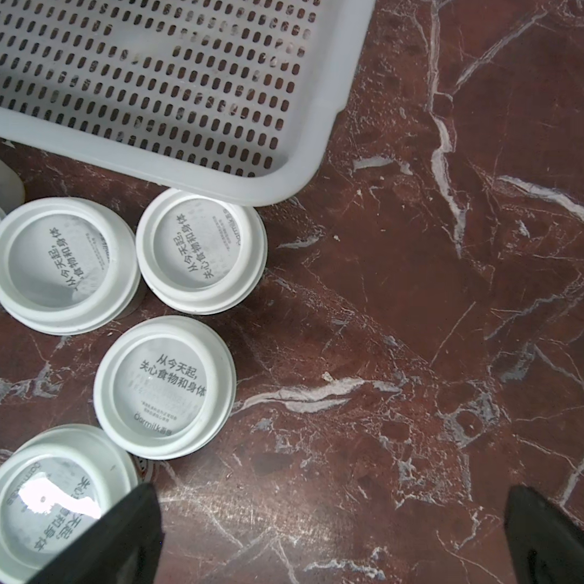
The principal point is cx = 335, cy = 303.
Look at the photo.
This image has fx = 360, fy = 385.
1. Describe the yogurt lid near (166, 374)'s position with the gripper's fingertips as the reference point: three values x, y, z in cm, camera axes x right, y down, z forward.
-9.2, -1.1, 10.6
